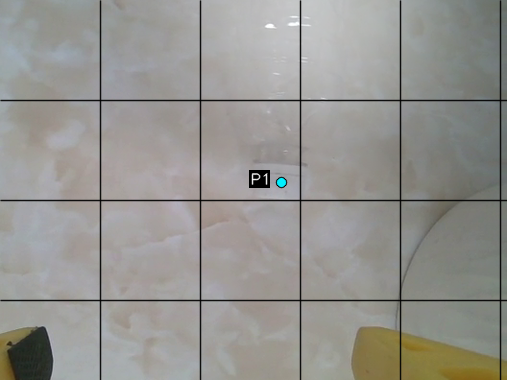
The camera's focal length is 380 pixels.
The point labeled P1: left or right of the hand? right
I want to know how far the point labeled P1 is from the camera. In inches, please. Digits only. 8.6
